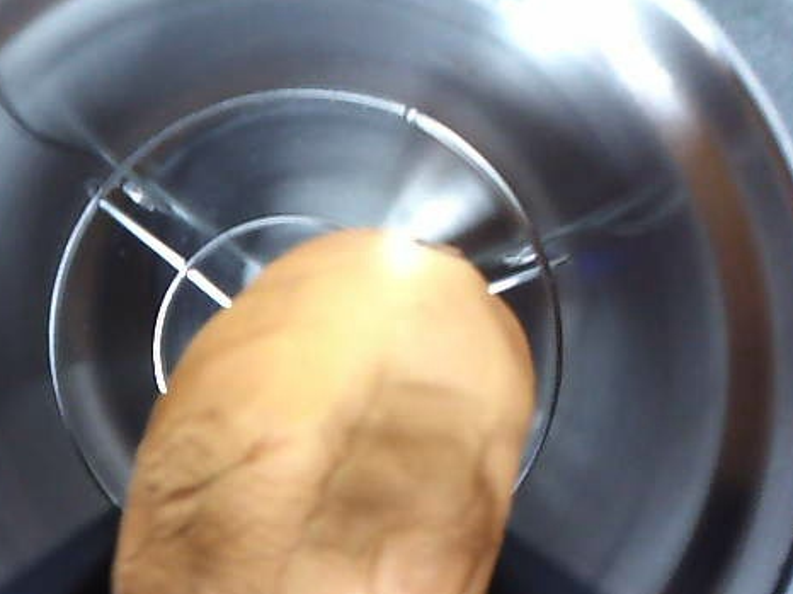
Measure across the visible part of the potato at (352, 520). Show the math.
True size: about 4.4 cm
Edges: (134, 467), (496, 556)
Size in pixels = sqrt((496 - 134)^2 + (556 - 467)^2) = 373 px
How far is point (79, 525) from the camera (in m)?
0.17
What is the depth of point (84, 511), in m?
0.17
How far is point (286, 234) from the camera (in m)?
0.18
